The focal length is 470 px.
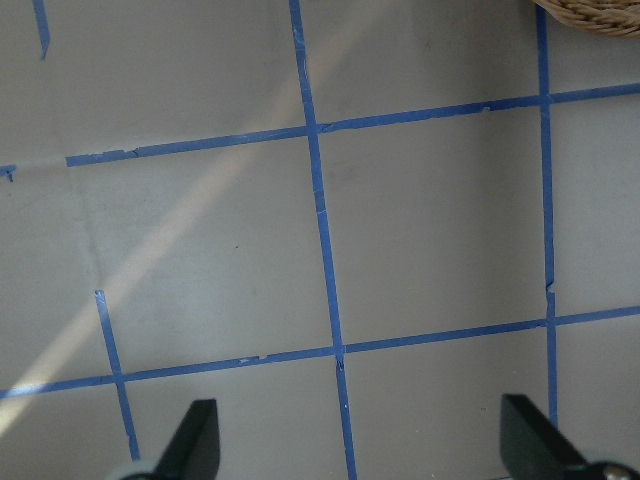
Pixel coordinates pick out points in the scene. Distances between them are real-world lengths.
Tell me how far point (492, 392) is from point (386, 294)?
171 millimetres

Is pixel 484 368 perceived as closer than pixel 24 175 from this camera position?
No

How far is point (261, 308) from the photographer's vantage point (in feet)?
1.644

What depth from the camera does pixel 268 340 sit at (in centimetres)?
50.9

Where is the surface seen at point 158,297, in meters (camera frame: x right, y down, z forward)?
(-0.174, 0.061, 0.495)

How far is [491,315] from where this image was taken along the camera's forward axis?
0.510 meters

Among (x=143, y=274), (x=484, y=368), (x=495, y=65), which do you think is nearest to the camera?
(x=495, y=65)

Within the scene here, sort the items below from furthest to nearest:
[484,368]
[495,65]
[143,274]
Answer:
1. [484,368]
2. [143,274]
3. [495,65]

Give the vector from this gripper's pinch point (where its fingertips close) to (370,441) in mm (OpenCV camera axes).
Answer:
(44, 175, 376)

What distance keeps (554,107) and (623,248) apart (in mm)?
172

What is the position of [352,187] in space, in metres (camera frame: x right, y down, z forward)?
(0.031, -0.054, 0.478)

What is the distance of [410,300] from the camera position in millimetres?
504

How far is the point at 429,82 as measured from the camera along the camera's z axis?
460 millimetres

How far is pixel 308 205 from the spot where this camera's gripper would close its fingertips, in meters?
0.335

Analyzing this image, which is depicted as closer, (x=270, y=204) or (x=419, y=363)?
(x=270, y=204)

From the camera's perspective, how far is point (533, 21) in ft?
1.482

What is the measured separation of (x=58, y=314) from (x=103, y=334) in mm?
51

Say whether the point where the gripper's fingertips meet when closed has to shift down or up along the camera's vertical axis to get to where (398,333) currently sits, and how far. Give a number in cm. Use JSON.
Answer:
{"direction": "down", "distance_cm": 4.5}

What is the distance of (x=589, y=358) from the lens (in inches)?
20.60

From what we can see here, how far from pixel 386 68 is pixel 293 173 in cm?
13.8

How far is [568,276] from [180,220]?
418 mm

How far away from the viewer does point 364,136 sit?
46.8cm

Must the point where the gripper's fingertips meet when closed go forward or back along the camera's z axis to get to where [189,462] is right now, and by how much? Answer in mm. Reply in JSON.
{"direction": "back", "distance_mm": 46}

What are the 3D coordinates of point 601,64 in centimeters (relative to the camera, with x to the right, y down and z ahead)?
(27.9, -17.5, 46.1)

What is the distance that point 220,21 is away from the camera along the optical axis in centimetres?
44.4

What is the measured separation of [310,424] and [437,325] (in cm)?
18.3
